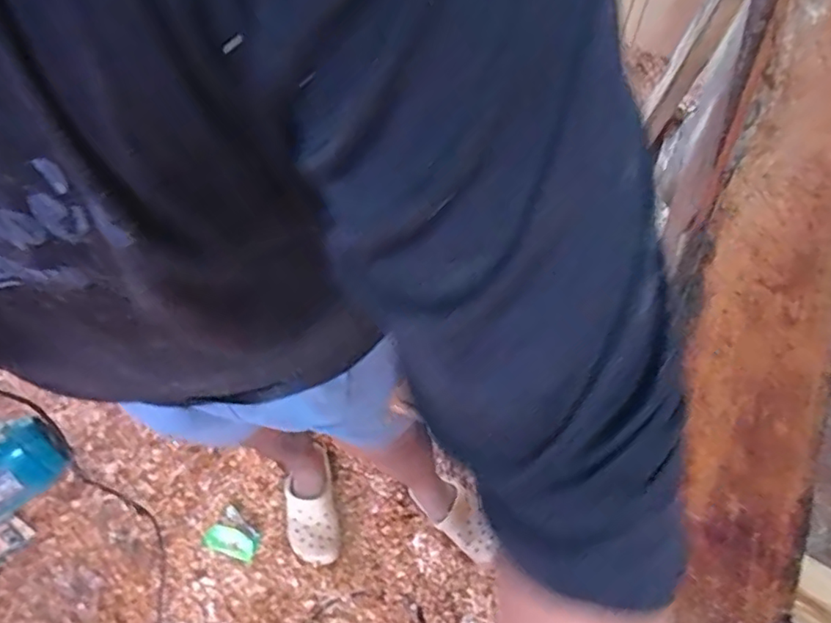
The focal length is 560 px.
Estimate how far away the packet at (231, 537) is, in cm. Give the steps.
Endpoints: (210, 526), (251, 562)
Real size ≈ 12.2 cm
Size in pixels = √((251 - 210)² + (562 - 526)²) = 55 px
Distance from the camera = focal length × real size / size in pixels = 560 × 12.2 / 55 = 124.2 cm
